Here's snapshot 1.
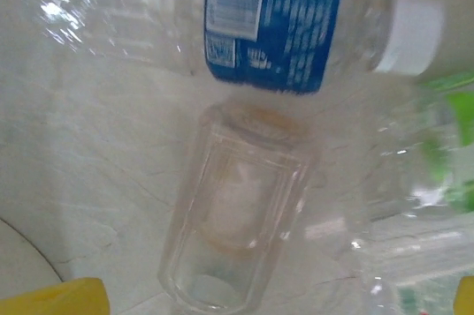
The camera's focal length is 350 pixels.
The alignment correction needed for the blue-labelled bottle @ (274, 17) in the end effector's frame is 0.2 centimetres to the left and 6.5 centimetres up.
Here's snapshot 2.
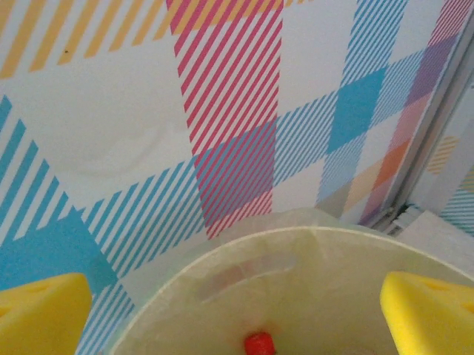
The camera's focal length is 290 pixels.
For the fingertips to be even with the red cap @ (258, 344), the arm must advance 11.7 centimetres.
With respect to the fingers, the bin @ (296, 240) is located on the right.
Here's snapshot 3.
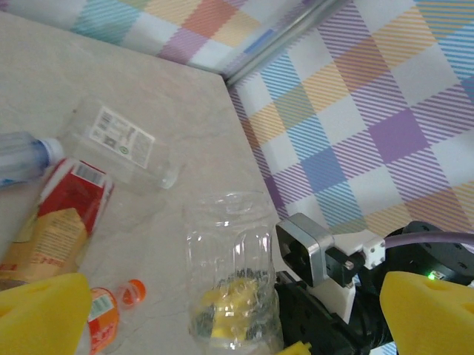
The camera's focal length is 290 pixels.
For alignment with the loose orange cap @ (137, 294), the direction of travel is left.
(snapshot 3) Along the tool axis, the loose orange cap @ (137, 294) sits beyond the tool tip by 18.2 centimetres.
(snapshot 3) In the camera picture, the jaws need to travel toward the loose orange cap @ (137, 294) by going down.
